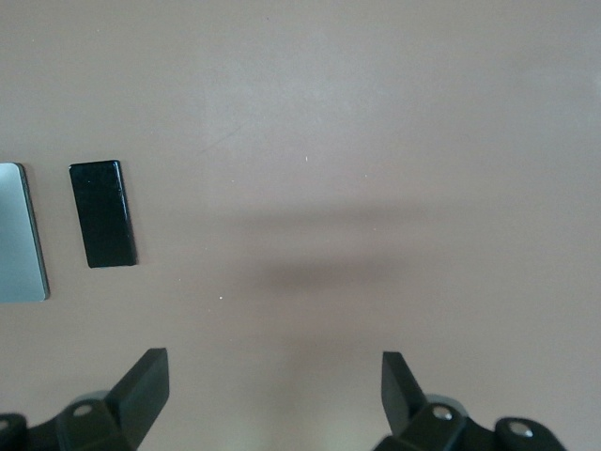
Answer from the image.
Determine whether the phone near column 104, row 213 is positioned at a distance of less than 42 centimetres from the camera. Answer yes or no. no
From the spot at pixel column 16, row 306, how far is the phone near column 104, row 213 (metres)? 0.221 metres
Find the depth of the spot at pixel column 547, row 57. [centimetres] 49.5 centimetres
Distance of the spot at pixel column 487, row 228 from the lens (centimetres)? 54.4 centimetres
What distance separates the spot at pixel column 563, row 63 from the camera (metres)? 0.497 metres
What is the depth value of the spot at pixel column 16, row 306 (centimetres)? 57.1 centimetres
